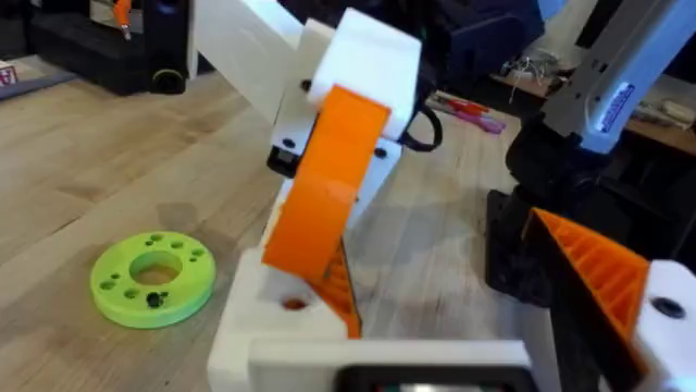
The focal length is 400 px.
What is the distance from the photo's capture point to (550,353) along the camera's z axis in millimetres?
366

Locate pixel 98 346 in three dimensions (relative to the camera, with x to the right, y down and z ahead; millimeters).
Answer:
(-171, 102, 274)

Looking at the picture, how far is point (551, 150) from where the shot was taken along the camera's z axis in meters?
0.403

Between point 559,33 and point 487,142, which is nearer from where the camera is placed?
point 487,142

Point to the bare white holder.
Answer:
(256, 326)

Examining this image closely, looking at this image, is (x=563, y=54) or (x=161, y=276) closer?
(x=161, y=276)

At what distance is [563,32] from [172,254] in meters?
2.349

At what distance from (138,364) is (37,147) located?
0.980 feet

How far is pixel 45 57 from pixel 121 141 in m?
0.247

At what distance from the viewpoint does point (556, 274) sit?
14.1 centimetres

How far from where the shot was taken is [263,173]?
0.489 meters

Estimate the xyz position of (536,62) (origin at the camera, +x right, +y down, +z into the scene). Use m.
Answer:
(0.973, -0.696, 2.008)

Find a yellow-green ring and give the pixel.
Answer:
[152,280]

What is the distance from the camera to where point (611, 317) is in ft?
0.357

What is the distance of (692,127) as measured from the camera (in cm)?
145.5

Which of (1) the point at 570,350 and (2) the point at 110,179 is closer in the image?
(1) the point at 570,350

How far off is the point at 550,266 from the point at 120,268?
0.299 metres

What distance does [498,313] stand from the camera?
0.392m

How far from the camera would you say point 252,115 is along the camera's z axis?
0.605 m
